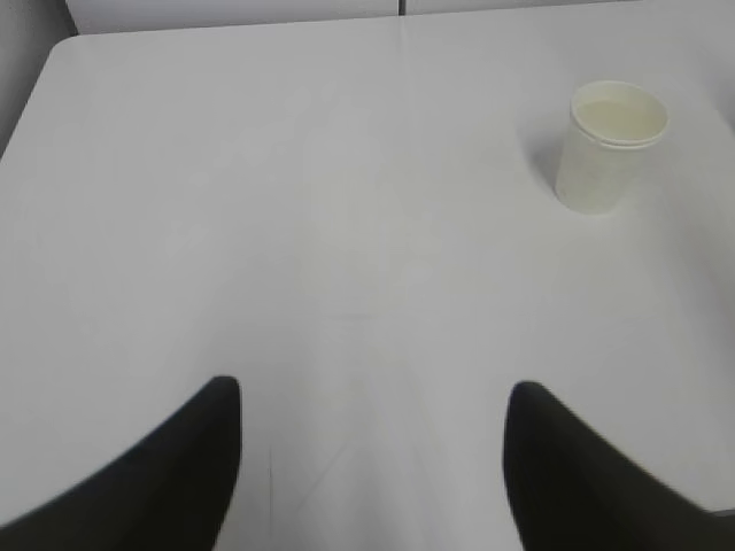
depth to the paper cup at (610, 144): 40.0 centimeters
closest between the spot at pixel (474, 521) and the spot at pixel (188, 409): the spot at pixel (188, 409)
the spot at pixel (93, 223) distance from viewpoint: 47.6 centimeters
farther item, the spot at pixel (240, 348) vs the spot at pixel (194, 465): the spot at pixel (240, 348)
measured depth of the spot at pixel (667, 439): 34.6 centimeters
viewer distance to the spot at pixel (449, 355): 39.0 centimeters
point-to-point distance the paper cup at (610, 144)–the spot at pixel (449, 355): 18.7 centimeters
